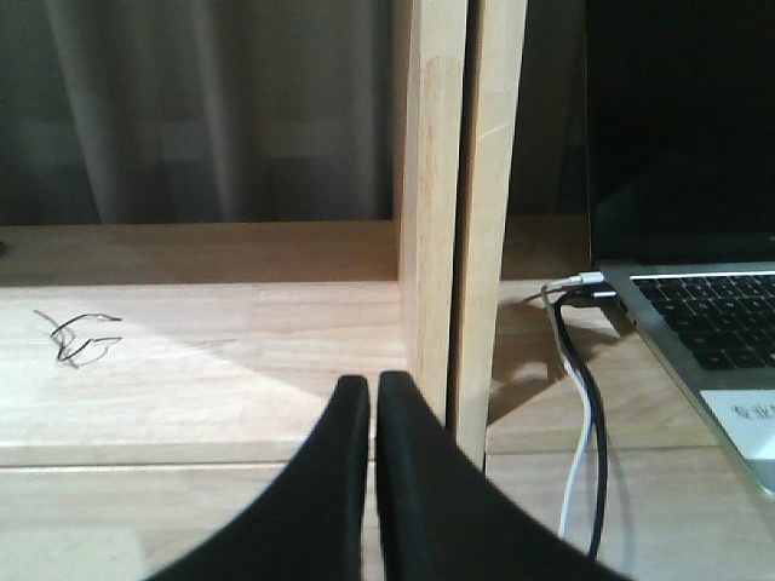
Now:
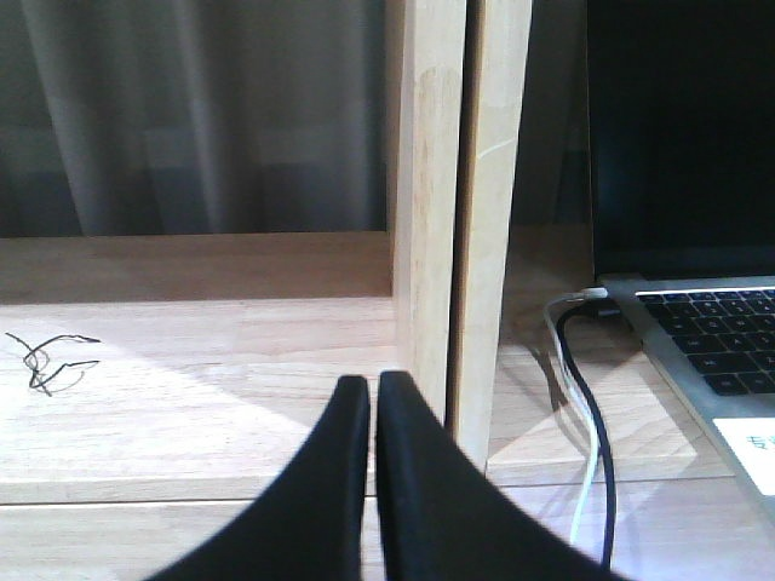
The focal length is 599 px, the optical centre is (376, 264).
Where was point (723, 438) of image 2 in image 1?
[710, 409]
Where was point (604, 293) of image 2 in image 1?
[600, 277]
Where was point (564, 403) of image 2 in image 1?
[560, 377]
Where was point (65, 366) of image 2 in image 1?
[90, 341]
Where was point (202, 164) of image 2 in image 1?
[215, 156]
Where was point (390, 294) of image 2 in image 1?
[396, 278]
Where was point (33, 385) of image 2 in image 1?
[60, 359]
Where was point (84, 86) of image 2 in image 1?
[103, 80]
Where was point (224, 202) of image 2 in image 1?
[236, 193]
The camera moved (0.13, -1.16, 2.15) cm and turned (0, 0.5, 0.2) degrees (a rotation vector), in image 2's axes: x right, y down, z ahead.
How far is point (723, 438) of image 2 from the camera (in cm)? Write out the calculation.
Match in image 1: (710, 409)
Lens distortion: small
Without the rotation = (710, 409) rotated by (0, -0.5, -0.2) degrees = (704, 407)
Shift in y = 407 − 438 = -31 px
Pixels from centre = 407 − 264 = 143 px
Depth = (focal length × move down − pixels from centre × move ahead) ÷ shift = (599 × (-1.16) − 143 × 2.15) ÷ (-31) = (-694.84 − 307.45) ÷ (-31) = -1002.29 ÷ (-31) = 32.3 cm
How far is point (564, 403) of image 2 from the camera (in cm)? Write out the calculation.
Match in image 1: (560, 377)
Lens distortion: small
Without the rotation = (560, 377) rotated by (0, -0.5, -0.2) degrees = (555, 376)
Shift in y = 376 − 403 = -27 px
Pixels from centre = 376 − 264 = 112 px
Depth = (focal length × move down − pixels from centre × move ahead) ÷ shift = (599 × (-1.16) − 112 × 2.15) ÷ (-27) = (-694.84 − 240.8) ÷ (-27) = -935.64 ÷ (-27) = 34.7 cm
